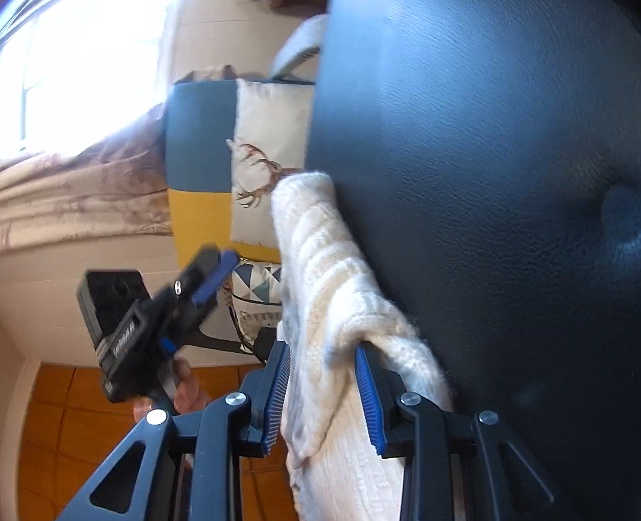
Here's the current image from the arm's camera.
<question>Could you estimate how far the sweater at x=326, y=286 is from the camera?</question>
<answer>I'd say 13.3 centimetres.</answer>
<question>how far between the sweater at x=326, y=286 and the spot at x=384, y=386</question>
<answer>My estimate is 6.2 centimetres.</answer>
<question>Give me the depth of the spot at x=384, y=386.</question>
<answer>I'd estimate 8.3 centimetres.</answer>
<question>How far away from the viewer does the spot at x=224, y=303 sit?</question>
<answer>Roughly 106.0 centimetres.</answer>
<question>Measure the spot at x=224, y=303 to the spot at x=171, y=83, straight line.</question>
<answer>Best guess: 95.3 centimetres.</answer>
